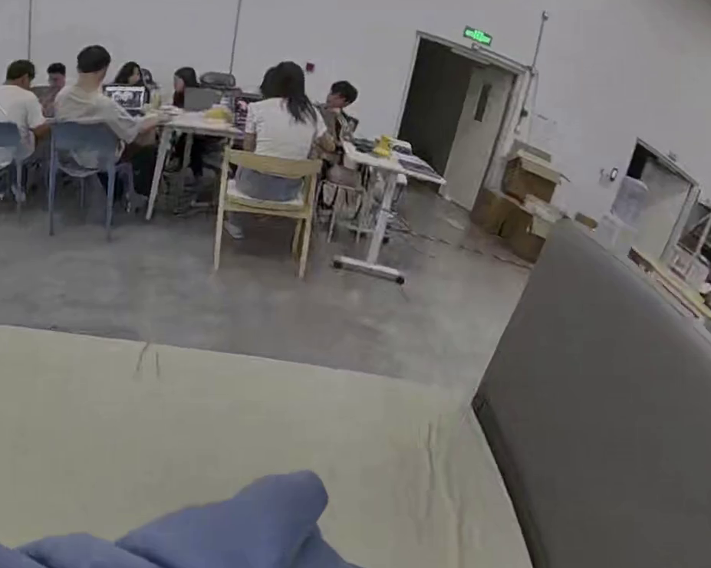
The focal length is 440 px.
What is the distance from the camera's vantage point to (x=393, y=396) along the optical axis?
1.01 m

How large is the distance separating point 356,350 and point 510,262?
3.06 m

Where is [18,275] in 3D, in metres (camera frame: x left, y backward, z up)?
(1.841, -1.965, 0.159)

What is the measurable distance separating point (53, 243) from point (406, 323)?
2.28m

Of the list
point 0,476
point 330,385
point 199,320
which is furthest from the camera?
point 199,320

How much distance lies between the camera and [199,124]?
9.026 feet

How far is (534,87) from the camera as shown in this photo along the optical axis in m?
5.28

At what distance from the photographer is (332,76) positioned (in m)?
4.83

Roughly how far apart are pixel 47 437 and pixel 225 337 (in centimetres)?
133.2

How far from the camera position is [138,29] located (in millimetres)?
4107

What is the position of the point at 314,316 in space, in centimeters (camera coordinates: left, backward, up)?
(21.5, -232.7, -17.4)

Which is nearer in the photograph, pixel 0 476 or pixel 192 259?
pixel 0 476

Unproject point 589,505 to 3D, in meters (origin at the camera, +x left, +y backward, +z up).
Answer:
(-0.410, -0.609, -0.324)

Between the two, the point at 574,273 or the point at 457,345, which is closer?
the point at 574,273

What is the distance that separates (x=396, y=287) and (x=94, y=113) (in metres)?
2.22

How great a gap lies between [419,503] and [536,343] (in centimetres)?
39.6

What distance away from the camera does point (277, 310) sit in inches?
90.08

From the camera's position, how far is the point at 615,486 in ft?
1.88

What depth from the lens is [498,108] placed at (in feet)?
18.41

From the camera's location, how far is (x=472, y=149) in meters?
6.02

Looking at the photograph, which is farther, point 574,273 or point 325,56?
point 325,56

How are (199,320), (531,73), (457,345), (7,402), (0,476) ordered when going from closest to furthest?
(0,476), (7,402), (199,320), (457,345), (531,73)

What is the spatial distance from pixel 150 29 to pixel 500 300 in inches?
177.07
